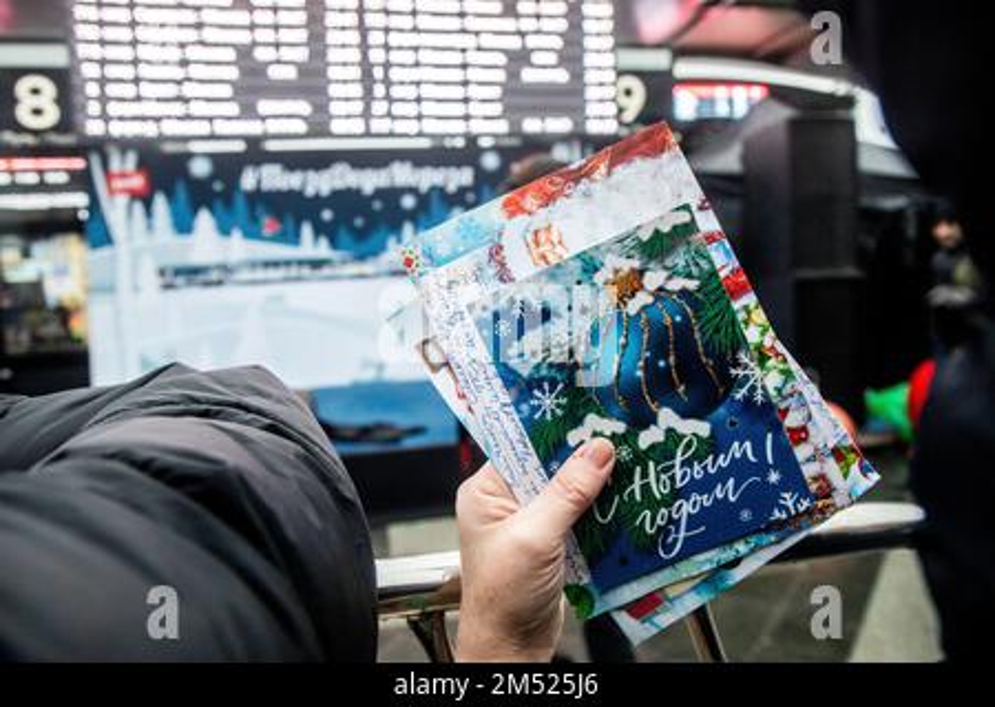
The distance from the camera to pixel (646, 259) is 52.4 cm.
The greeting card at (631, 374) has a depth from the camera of 52.5 cm.
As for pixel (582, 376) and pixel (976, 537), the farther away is pixel (582, 376).
